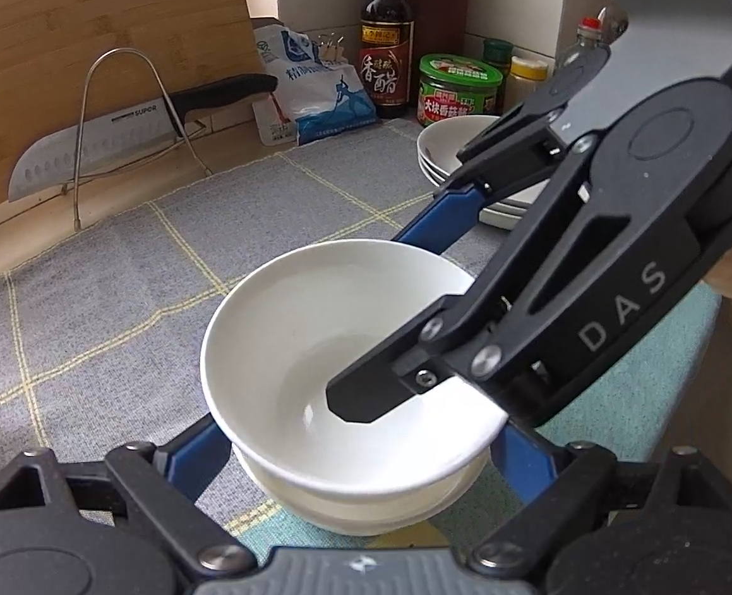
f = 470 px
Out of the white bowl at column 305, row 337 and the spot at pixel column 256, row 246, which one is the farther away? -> spot at pixel column 256, row 246
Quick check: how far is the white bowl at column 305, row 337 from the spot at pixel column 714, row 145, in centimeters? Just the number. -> 15.6
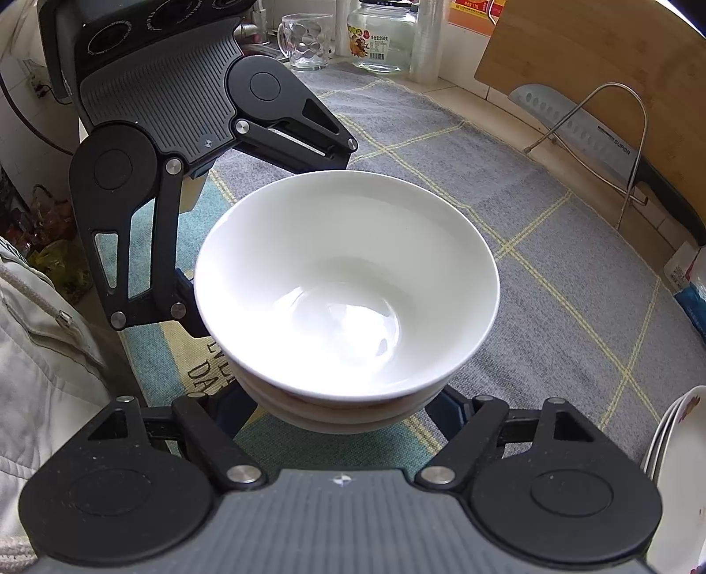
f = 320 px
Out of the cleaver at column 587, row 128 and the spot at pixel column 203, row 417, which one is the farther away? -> cleaver at column 587, row 128
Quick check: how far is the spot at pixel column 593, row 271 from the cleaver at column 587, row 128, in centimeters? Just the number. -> 17.2
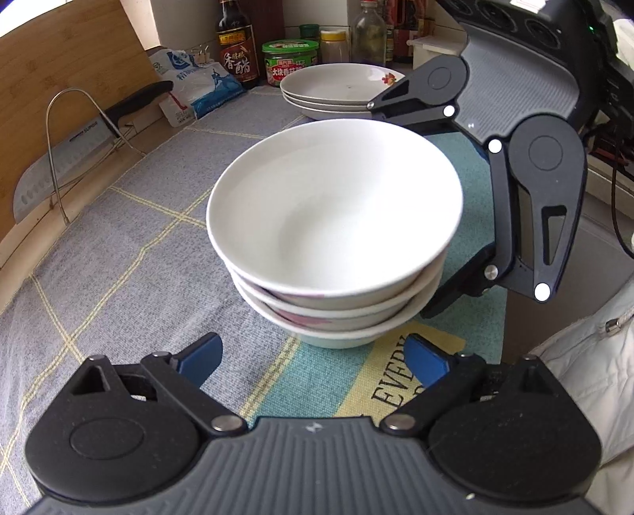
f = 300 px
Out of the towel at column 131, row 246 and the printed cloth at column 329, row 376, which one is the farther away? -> towel
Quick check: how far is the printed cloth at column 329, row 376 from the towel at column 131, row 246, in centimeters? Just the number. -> 20.3
